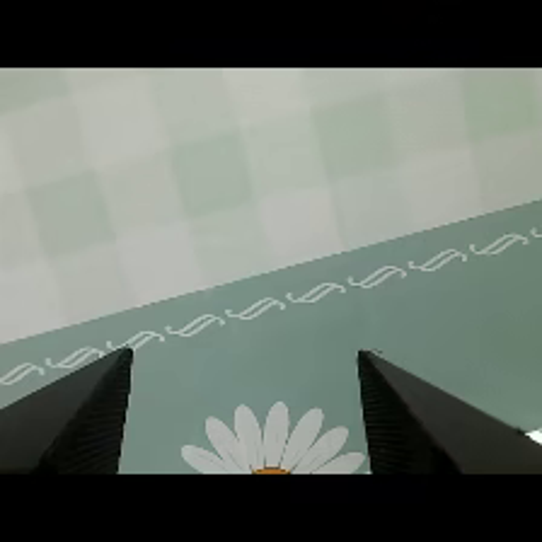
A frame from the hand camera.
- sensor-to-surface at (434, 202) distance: 12.4 in
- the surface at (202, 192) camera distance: 12.2 in
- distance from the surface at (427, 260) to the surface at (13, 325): 9.1 in
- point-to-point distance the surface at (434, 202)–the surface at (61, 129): 7.9 in
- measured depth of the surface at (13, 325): 12.5 in
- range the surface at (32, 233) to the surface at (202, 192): 3.7 in
